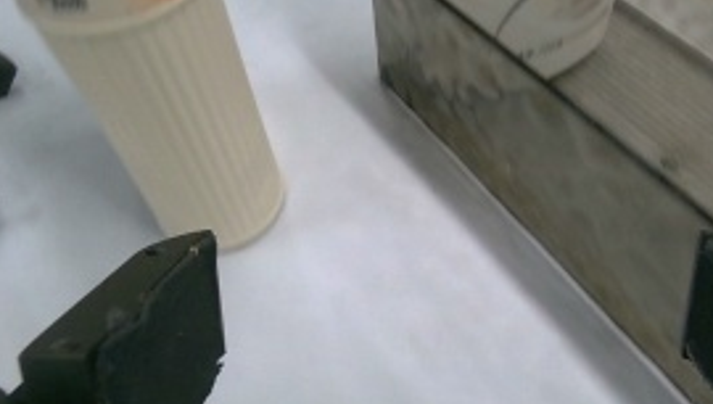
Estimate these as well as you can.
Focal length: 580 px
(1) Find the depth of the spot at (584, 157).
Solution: About 0.174 metres
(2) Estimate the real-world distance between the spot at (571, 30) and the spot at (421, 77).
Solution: About 0.074 metres
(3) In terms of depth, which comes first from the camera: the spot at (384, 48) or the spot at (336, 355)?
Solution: The spot at (336, 355)
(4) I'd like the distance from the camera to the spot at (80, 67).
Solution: About 0.165 metres
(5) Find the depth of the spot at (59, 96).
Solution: About 0.308 metres
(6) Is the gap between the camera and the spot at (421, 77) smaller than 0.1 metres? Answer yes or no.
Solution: No
